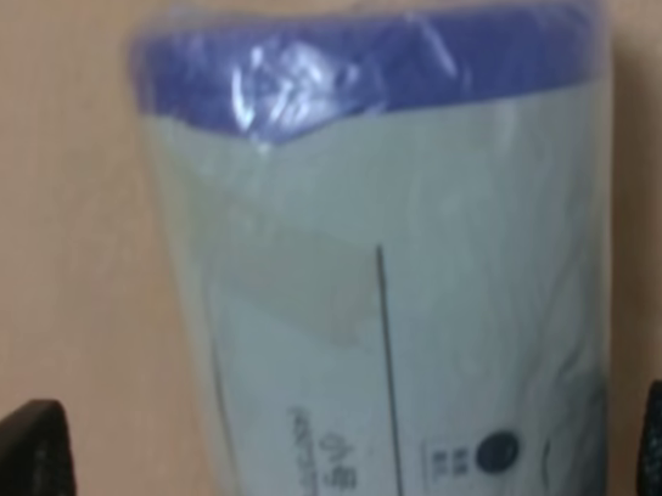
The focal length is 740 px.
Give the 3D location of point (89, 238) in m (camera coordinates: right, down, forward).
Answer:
(-0.051, -0.002, 0.158)

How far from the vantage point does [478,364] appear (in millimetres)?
87

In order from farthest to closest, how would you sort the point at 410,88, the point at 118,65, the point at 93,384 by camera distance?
1. the point at 93,384
2. the point at 118,65
3. the point at 410,88

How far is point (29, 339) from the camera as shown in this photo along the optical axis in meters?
0.168

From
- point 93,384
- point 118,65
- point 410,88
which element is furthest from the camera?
point 93,384

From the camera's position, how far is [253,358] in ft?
0.300

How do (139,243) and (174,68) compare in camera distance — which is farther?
(139,243)

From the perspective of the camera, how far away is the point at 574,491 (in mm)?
99

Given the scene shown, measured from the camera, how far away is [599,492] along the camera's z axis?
0.347 feet

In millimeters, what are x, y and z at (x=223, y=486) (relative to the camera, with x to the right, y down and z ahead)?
(-15, 34, 107)

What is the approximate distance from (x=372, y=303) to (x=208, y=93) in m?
0.030

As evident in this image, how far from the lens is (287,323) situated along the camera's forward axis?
0.087m

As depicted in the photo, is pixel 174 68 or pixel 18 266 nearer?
pixel 174 68

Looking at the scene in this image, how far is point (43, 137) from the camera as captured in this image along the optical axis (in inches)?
5.99

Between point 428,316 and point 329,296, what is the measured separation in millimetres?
12

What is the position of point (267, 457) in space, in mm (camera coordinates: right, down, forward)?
(-8, 27, 95)

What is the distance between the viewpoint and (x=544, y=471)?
0.308 ft

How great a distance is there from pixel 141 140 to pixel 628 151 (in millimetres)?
93

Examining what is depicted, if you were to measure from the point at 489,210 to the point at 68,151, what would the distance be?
0.102 metres

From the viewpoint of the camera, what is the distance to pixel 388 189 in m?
0.079

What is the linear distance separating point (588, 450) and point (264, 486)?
4.3 centimetres

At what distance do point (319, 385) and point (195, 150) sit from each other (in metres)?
0.031

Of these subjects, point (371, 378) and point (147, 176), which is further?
point (147, 176)
